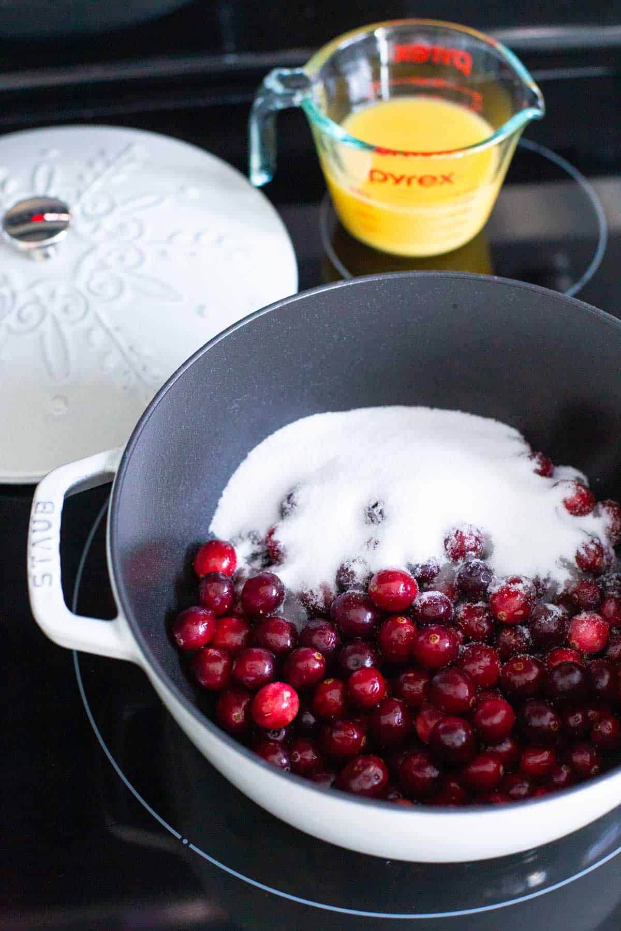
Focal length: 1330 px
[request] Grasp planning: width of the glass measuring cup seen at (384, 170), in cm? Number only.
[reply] 12.3
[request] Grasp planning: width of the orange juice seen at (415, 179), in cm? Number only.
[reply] 8.7
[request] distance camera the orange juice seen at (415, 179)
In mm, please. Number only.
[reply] 655
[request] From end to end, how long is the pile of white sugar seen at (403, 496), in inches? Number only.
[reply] 6.8
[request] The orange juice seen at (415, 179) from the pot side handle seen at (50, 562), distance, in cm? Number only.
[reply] 27.4
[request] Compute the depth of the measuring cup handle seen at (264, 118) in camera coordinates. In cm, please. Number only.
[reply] 71.5
